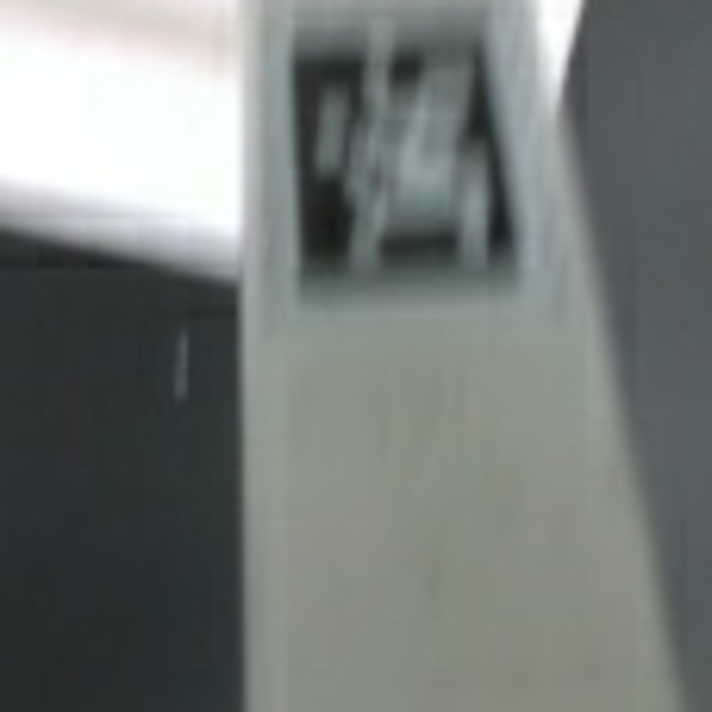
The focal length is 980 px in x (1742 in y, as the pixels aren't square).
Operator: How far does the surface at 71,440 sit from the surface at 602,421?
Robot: 17 cm
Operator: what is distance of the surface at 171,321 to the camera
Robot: 22 cm.
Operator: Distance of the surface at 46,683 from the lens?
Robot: Depth: 27 cm.
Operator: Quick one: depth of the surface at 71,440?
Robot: Close to 23 cm.
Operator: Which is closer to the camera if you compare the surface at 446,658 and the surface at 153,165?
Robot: Going with the surface at 446,658.
